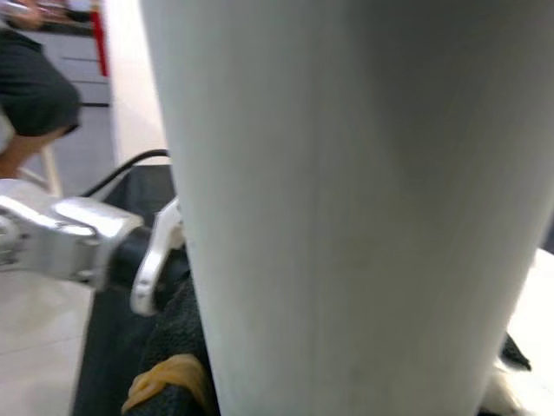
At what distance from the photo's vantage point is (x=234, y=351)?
0.07 metres

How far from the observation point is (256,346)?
0.202ft

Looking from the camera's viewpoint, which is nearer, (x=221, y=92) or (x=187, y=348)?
(x=221, y=92)

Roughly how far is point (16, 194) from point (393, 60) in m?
0.26

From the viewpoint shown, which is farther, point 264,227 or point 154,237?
point 154,237

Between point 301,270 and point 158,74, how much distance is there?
36mm

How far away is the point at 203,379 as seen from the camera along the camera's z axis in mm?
67

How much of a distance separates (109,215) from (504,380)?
0.21 metres

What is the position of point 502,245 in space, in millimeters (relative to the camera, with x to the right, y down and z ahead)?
(33, 6, 52)

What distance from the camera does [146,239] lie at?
0.22 meters

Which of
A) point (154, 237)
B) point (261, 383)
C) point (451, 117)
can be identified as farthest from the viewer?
point (154, 237)

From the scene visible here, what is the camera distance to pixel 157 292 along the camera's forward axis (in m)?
0.22

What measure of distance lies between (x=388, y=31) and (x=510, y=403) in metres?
0.07

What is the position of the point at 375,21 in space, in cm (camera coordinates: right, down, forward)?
(1.1, -2.1, 3.9)

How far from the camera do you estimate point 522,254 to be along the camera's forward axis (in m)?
0.06

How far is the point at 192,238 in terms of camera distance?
2.43 inches

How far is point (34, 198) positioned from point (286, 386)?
0.23 meters

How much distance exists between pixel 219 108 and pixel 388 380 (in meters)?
0.05

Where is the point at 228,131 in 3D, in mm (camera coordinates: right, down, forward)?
(-7, -10, 47)

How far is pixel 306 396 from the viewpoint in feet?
0.21

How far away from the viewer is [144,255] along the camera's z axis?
0.691 feet

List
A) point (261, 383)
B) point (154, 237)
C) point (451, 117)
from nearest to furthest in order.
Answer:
point (451, 117), point (261, 383), point (154, 237)

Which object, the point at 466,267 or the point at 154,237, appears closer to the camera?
the point at 466,267
